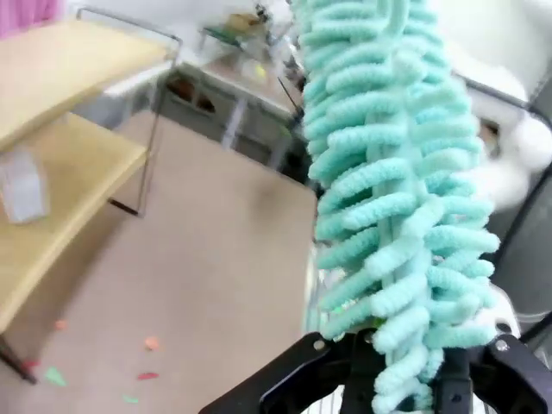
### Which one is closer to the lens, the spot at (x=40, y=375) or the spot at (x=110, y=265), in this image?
The spot at (x=40, y=375)

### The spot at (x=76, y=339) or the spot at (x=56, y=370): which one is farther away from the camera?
The spot at (x=76, y=339)

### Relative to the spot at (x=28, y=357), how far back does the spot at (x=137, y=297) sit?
235 millimetres

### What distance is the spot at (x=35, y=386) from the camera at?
293 millimetres

